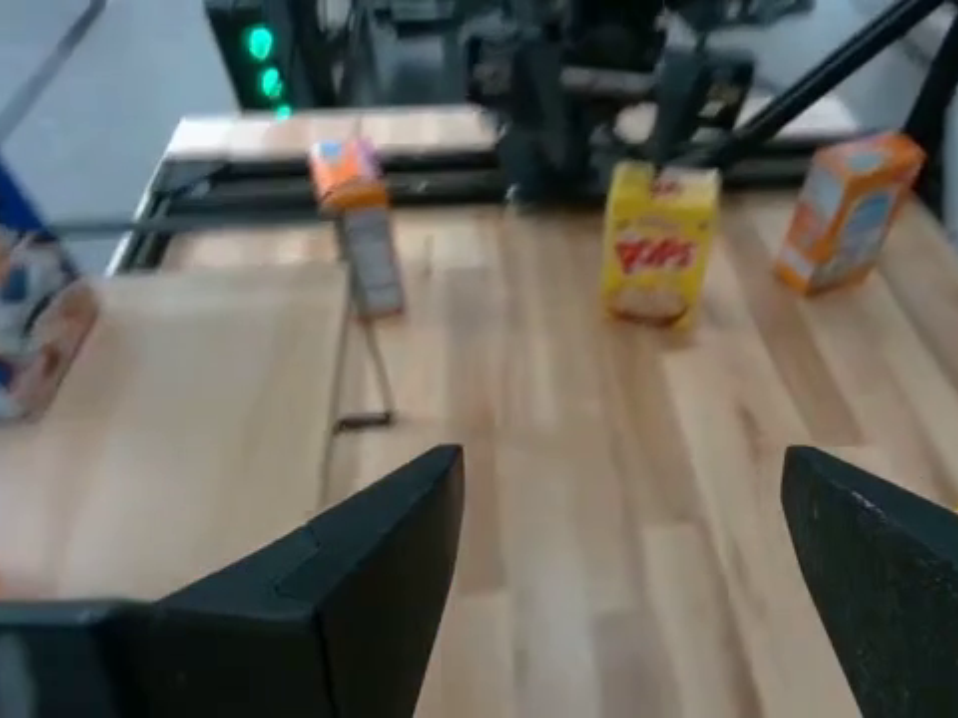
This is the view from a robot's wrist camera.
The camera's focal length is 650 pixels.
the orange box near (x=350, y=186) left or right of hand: Left
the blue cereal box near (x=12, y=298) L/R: Left
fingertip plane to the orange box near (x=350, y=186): 35 centimetres
